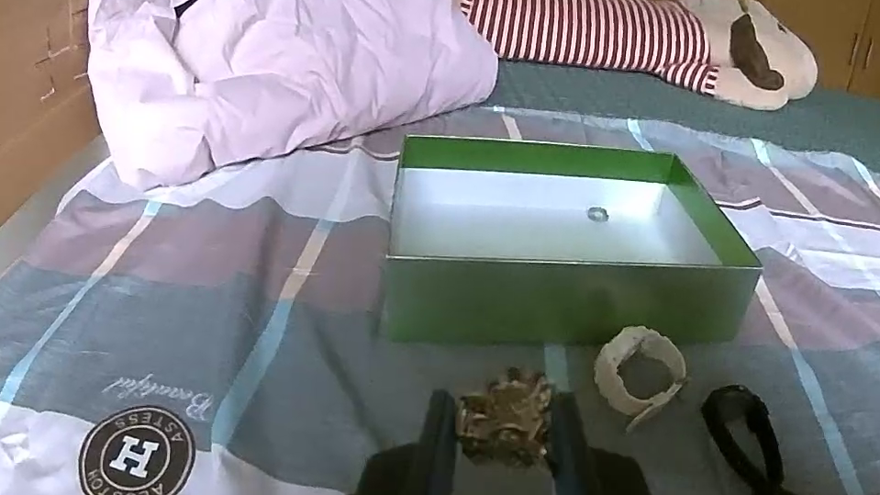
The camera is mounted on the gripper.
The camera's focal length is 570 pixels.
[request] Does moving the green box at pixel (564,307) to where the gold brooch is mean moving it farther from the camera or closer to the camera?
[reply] Closer.
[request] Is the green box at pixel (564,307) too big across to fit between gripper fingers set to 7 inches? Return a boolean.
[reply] True
